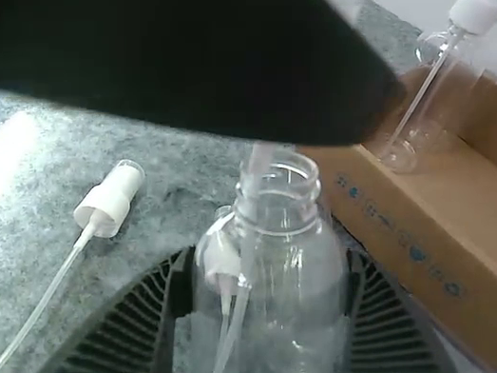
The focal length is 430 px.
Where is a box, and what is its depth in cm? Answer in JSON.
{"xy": [486, 261], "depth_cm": 19.5}
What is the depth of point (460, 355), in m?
0.214
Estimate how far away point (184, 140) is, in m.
0.264
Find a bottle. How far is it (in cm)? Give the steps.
Position in the image: (287, 351)
Edge pixels: (194, 274), (346, 274)
Apparent size = 346 − 194 = 152 px
True size ≈ 4.3 cm
Depth = focal length × true size ÷ apparent size = 430 × 4.3 ÷ 152 = 12.2 cm
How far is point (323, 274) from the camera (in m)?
0.120
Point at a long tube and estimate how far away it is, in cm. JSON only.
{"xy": [88, 230], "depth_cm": 20.8}
